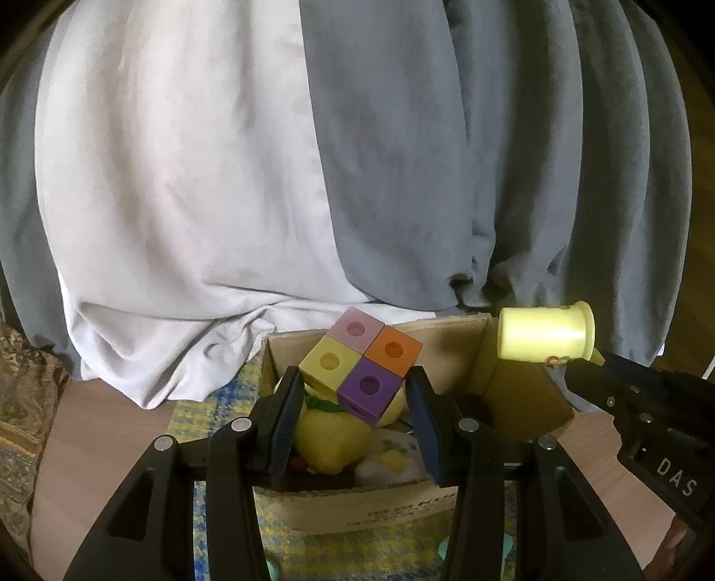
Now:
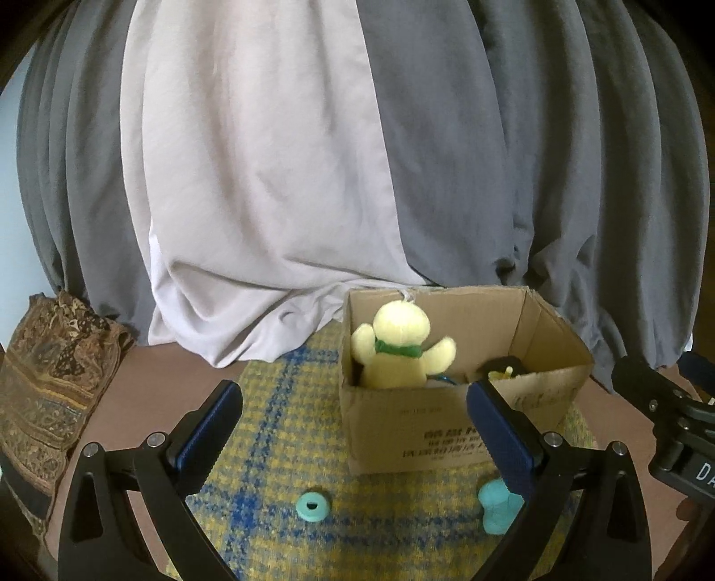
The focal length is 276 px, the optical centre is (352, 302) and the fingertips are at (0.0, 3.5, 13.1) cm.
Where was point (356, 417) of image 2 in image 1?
[283, 513]
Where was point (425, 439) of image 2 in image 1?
[369, 516]
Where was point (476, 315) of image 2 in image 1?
[427, 351]
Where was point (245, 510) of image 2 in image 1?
[198, 574]
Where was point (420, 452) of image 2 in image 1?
[367, 522]
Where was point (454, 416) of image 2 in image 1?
[400, 501]
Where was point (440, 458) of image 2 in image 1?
[392, 520]
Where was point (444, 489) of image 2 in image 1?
[400, 545]
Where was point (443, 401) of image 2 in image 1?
[383, 495]
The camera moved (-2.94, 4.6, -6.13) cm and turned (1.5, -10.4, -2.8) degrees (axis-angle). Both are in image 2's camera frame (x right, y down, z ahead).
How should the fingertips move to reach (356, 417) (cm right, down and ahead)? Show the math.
Same point in image 1: (283, 513)
Lens distortion: too large to triangulate
Estimated depth ≈ 19.8 cm
Right of the camera ≈ 0.3 cm
Down from the camera ≈ 8.8 cm
Offset = (right, down, depth) − fingertips = (0.3, 8.8, 19.8) − (0.0, 3.5, 13.1) = (0.3, 5.3, 6.7) cm
Would the fingertips close on that exact spot? no
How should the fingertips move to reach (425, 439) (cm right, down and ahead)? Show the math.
Same point in image 1: (369, 516)
Lens distortion: too large to triangulate
Estimated depth ≈ 21.3 cm
Right of the camera ≈ 6.3 cm
Down from the camera ≈ 11.9 cm
Offset = (right, down, depth) − fingertips = (6.3, 11.9, 21.3) − (0.0, 3.5, 13.1) = (6.3, 8.4, 8.2) cm
Would the fingertips close on that exact spot? no
